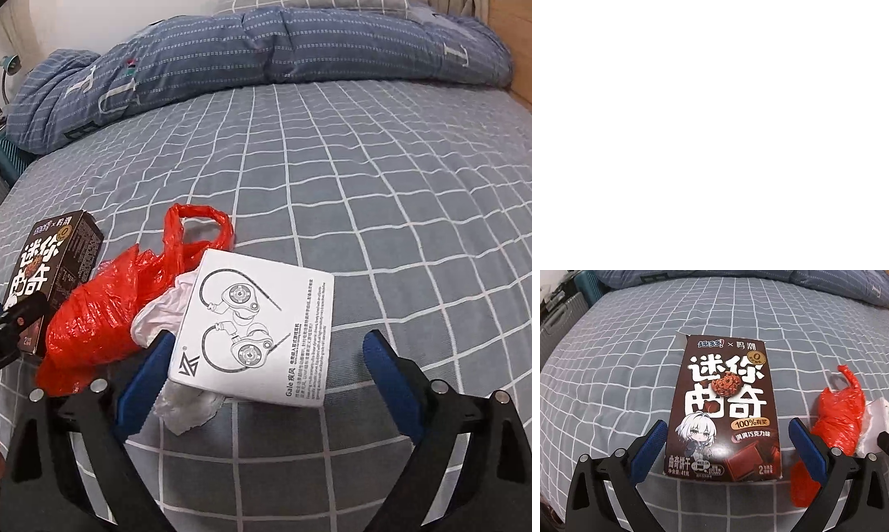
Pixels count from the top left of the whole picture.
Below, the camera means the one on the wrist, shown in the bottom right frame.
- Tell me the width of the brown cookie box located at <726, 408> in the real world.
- about 9.0 cm
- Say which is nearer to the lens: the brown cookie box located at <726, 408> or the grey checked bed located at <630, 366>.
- the brown cookie box
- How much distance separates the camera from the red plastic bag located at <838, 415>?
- about 10.8 cm
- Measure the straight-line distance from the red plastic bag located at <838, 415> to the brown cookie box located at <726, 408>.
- about 10.5 cm
